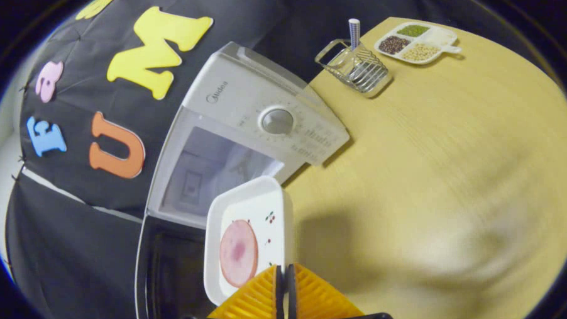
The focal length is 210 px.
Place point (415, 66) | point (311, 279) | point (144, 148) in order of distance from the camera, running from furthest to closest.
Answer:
1. point (144, 148)
2. point (415, 66)
3. point (311, 279)

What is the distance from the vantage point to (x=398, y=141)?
279 mm

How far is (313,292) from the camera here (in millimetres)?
89

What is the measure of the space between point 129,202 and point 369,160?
1176 millimetres

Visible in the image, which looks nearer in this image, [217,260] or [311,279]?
[311,279]

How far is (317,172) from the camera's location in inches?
15.68

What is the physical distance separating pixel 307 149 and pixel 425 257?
0.256 meters

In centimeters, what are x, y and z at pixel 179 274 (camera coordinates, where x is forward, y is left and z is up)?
(29.9, 21.2, -25.3)

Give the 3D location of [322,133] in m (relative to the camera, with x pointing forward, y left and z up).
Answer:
(0.312, -0.062, 0.049)

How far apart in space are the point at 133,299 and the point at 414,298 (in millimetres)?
1153

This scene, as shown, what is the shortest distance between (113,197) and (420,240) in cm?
130.1

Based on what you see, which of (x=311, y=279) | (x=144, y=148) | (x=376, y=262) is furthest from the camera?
(x=144, y=148)

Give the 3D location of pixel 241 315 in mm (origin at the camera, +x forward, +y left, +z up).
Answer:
(67, 21, -85)

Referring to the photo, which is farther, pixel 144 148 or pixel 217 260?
pixel 144 148

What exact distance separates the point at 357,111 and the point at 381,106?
56 millimetres

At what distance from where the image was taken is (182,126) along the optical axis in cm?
26.1

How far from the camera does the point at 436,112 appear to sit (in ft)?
0.772

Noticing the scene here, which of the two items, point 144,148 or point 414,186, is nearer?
point 414,186

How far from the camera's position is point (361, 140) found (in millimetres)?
341

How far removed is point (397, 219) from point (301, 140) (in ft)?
0.645

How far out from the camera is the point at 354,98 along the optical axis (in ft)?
1.323

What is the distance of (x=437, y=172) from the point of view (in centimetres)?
20.8

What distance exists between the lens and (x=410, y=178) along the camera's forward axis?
239 mm
